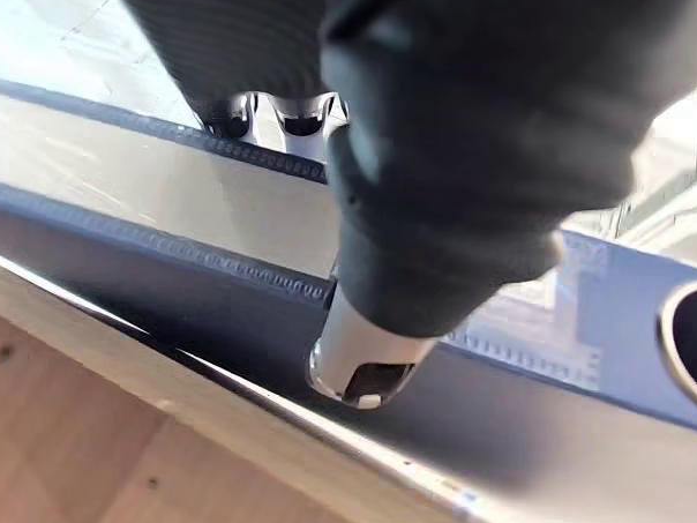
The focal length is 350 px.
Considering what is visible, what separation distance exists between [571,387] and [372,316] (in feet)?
0.172

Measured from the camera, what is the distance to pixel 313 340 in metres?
0.106

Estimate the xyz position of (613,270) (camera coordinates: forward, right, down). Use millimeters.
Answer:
(98, 74, 3)

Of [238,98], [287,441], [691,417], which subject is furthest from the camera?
[287,441]

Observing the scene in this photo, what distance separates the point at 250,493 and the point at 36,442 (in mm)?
104

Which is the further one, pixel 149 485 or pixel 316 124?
pixel 149 485

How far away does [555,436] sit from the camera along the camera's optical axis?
0.297 ft

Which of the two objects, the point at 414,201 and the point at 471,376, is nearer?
the point at 414,201

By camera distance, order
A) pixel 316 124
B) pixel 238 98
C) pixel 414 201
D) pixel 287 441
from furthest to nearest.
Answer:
pixel 287 441 → pixel 316 124 → pixel 238 98 → pixel 414 201

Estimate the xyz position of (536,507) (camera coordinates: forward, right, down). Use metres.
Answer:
(0.141, 0.079, 0.103)

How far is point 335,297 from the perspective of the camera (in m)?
0.086

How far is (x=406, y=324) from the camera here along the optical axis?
0.236 ft

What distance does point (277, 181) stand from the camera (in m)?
0.110

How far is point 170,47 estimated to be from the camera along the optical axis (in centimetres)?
7.9

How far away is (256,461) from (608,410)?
0.414 feet

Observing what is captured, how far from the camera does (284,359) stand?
125 millimetres

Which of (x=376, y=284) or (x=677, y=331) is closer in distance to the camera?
(x=376, y=284)

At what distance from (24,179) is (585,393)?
0.548 feet

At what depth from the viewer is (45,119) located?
0.112 m

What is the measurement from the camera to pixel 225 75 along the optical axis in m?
0.084

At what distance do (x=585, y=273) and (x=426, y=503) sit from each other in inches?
4.48

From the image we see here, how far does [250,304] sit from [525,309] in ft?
0.256

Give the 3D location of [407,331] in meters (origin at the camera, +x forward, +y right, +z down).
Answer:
(0.074, 0.013, 0.015)
